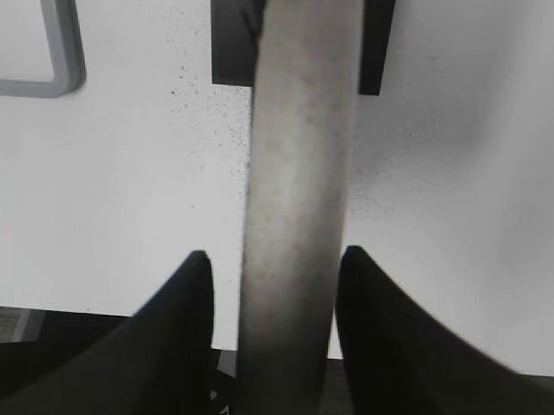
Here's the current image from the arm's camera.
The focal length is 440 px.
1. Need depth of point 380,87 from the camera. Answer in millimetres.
The camera is separated from point 380,87 by 202 millimetres.
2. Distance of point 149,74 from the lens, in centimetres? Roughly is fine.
Point 149,74 lies at roughly 21 centimetres from the camera.
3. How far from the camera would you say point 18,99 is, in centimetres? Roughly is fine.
Point 18,99 appears at a camera distance of 22 centimetres.
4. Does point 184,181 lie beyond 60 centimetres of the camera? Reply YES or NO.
NO.
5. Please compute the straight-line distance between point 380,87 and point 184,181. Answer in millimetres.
The estimated distance from point 184,181 to point 380,87 is 112 millimetres.
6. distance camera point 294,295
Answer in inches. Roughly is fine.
The z-distance from the camera to point 294,295 is 3 inches.
